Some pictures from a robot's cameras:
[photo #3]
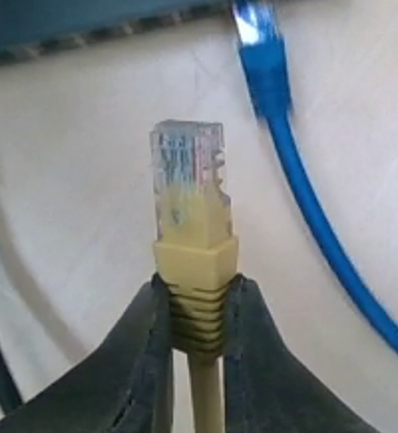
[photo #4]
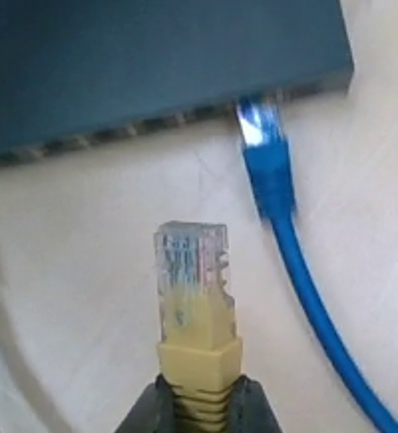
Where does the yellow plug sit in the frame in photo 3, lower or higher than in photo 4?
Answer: higher
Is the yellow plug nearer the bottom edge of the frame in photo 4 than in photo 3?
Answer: yes
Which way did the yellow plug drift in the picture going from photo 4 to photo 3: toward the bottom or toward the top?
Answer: toward the top
